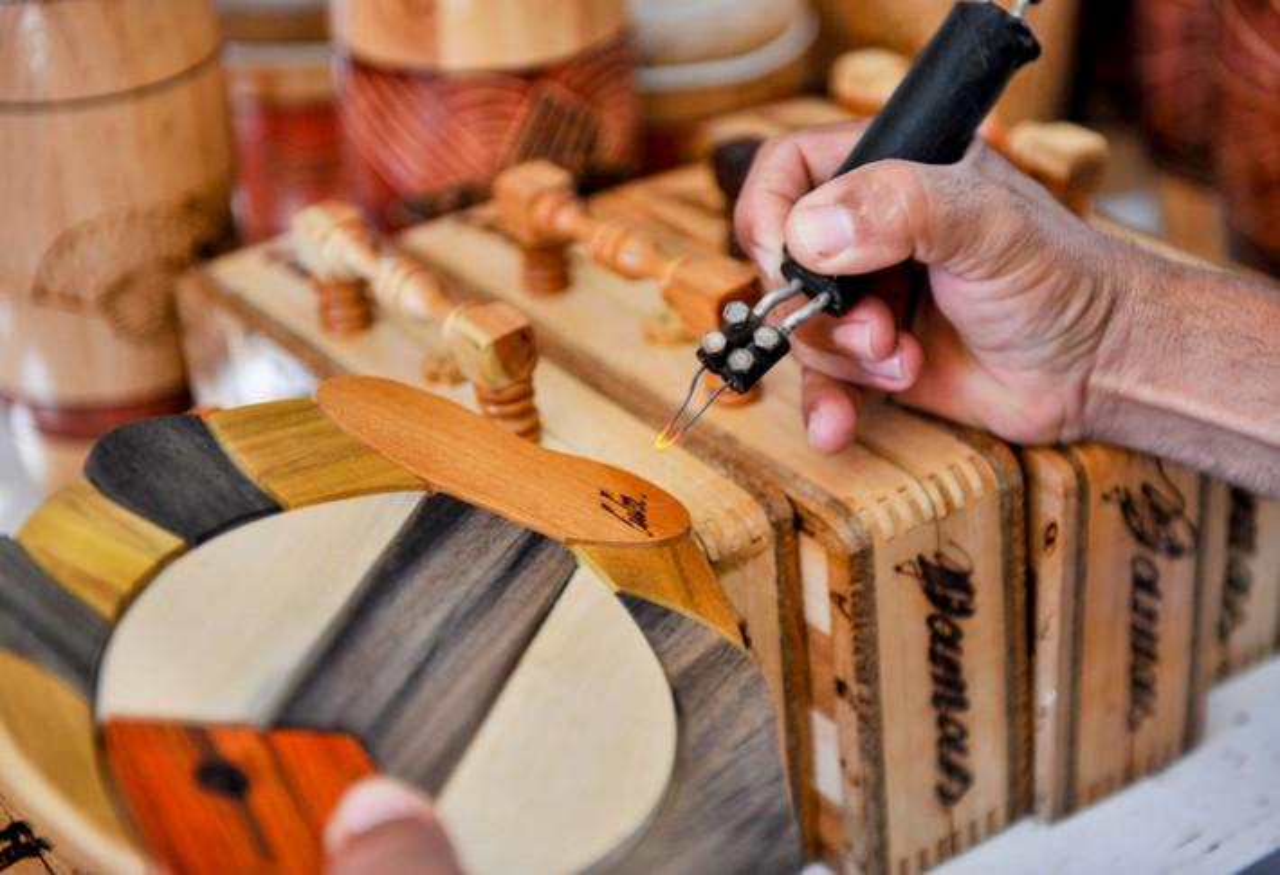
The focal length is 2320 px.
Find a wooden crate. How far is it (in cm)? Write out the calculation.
Position in the image: (585, 423)
Endpoints: (190, 276), (801, 596)
Apparent size = sqrt((801 - 190)^2 + (596 - 276)^2) = 690 px
Real size: about 21.9 cm
Distance = focal length * real size / apparent size = 2320 * 21.9 / 690 = 73.6 cm
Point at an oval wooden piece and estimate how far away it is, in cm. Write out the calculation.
Position in the image: (511, 482)
Endpoints: (316, 392), (680, 536)
Apparent size = sqrt((680 - 316)^2 + (536 - 392)^2) = 391 px
Real size: about 10.9 cm
Distance = focal length * real size / apparent size = 2320 * 10.9 / 391 = 64.7 cm
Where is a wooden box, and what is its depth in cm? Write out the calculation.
Position in the image: (1113, 617)
Endpoints: (1106, 794), (1120, 451)
Apparent size = sqrt((1120 - 1106)^2 + (794 - 451)^2) = 343 px
Real size: about 10.5 cm
Distance = focal length * real size / apparent size = 2320 * 10.5 / 343 = 71.0 cm
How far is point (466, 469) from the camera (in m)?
0.65
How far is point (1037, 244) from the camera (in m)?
0.66
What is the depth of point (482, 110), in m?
0.87
